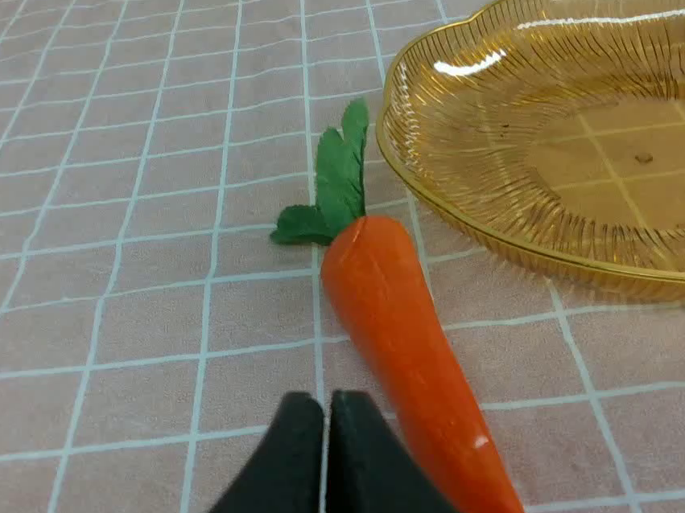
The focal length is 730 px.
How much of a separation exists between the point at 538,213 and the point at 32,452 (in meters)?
0.225

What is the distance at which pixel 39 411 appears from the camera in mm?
266

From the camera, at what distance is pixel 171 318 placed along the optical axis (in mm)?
297

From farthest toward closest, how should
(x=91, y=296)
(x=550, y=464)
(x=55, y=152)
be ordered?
(x=55, y=152) > (x=91, y=296) > (x=550, y=464)

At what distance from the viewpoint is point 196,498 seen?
23.4 centimetres

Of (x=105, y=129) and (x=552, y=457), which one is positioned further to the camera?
(x=105, y=129)

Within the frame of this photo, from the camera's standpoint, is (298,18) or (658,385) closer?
(658,385)

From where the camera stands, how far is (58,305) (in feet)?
1.016

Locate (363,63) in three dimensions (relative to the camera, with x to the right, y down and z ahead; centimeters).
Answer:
(1.2, -11.6, 44.1)

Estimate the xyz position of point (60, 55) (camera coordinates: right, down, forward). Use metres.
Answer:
(-0.195, -0.139, 0.499)

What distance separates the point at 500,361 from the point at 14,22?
0.478 meters

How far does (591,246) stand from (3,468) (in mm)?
238

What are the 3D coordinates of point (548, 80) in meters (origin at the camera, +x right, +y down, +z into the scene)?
(0.107, -0.092, 0.388)

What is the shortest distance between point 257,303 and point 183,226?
7.0 cm

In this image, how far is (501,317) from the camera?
279 millimetres

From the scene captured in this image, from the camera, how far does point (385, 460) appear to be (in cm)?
9.2

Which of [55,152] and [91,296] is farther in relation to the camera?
[55,152]

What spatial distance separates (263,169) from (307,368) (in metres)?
0.136

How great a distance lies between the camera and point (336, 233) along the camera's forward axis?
317 mm

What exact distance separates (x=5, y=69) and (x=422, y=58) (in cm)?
29.9

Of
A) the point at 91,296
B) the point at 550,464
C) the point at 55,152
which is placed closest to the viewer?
the point at 550,464

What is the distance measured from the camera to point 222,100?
1.406ft

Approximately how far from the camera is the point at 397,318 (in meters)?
0.247
